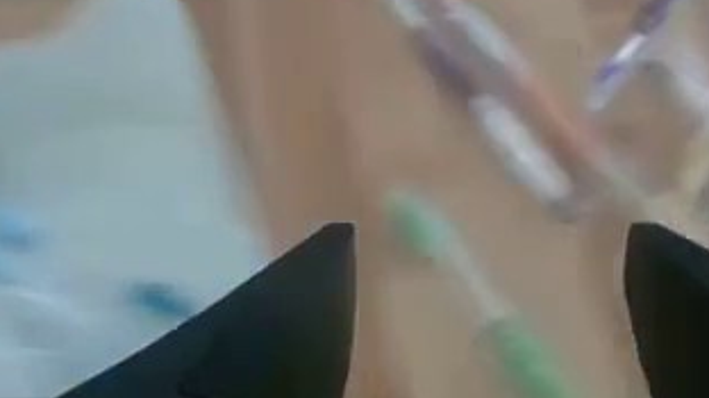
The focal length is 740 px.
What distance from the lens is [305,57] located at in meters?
0.35

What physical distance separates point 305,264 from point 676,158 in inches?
11.65

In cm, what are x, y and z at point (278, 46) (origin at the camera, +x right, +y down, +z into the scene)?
(-3.5, -7.2, 35.0)

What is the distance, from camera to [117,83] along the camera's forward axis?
0.947 ft

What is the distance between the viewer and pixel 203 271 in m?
0.29

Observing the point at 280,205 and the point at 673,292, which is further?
the point at 280,205

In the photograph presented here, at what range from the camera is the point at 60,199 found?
0.30 metres

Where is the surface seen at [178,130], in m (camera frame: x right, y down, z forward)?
(-0.071, -0.029, 0.310)

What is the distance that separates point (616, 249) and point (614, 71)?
0.10 metres

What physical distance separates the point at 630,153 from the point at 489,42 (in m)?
0.09

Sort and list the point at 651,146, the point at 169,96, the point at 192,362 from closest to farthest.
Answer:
the point at 192,362 < the point at 169,96 < the point at 651,146

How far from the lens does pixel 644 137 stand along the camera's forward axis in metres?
0.34

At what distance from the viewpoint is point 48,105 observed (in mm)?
290

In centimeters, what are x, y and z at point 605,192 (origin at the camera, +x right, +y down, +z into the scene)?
(11.4, -0.3, 32.6)

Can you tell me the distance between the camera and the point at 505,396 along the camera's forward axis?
0.28 meters

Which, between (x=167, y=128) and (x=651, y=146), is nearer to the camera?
(x=167, y=128)

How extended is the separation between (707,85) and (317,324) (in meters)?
0.34

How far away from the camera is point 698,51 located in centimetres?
37.2

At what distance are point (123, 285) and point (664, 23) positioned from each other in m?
0.30

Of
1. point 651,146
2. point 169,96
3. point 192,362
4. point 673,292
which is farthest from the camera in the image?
point 651,146

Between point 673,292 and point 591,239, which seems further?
point 591,239

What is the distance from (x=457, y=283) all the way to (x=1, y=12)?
0.24m

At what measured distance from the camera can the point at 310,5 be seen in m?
0.36
